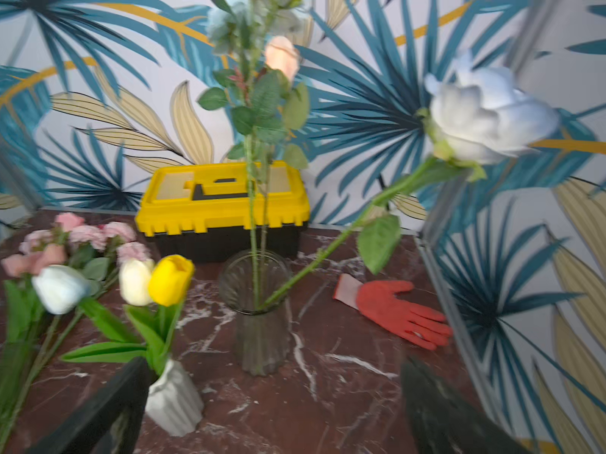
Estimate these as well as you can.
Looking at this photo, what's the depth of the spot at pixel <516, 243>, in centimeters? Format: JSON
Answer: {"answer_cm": 50.1}
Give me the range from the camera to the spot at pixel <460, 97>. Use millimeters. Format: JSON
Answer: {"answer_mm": 161}
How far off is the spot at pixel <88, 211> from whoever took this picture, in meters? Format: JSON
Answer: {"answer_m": 0.718}
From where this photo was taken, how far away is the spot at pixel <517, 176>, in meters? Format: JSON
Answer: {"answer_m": 0.509}
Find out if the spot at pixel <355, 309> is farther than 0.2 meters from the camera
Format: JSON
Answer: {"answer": true}
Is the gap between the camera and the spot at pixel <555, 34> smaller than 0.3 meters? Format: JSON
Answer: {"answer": false}
